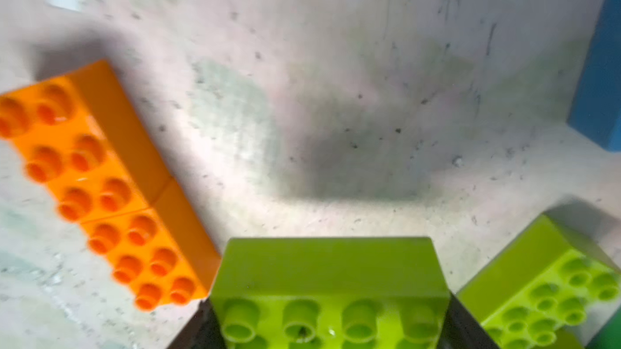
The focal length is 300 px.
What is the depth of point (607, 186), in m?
0.118
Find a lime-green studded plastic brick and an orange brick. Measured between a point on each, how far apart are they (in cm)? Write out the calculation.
Lime-green studded plastic brick: at (310, 299), depth ≈ 7.8 cm
Orange brick: at (69, 123), depth ≈ 9.1 cm
Difference in the image plane ≈ 8.7 cm
Depth difference = 9.1 − 7.8 = 1.3 cm
Total distance = √(difference in the image plane² + depth difference²) = √(8.7² + 1.3²) = 8.8 cm
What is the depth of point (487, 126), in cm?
10.9
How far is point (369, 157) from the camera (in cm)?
11.6
